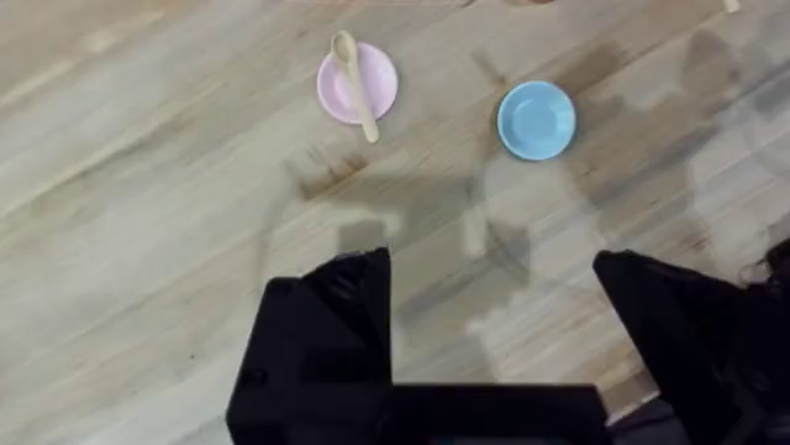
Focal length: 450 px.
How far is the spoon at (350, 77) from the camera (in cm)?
43.0
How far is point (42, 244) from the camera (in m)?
0.45
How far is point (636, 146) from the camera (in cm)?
47.0
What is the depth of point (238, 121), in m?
0.45
